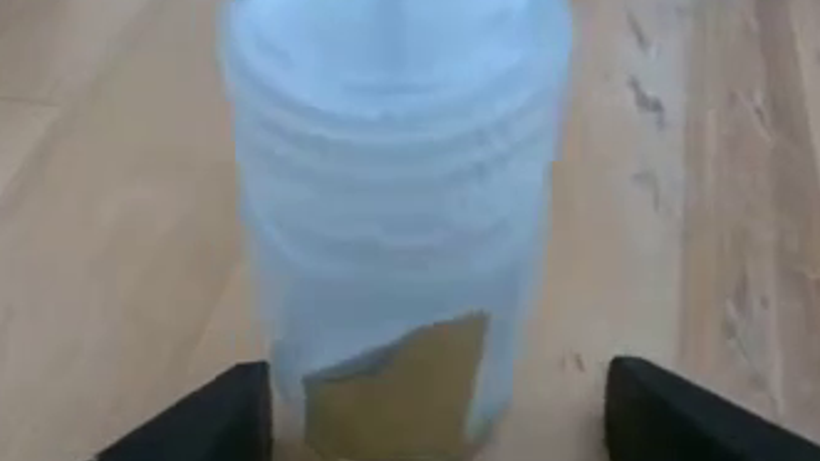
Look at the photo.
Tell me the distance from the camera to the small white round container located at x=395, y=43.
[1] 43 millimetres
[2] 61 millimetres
[2]

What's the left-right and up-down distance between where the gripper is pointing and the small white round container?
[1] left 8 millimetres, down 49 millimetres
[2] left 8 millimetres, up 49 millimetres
[2]

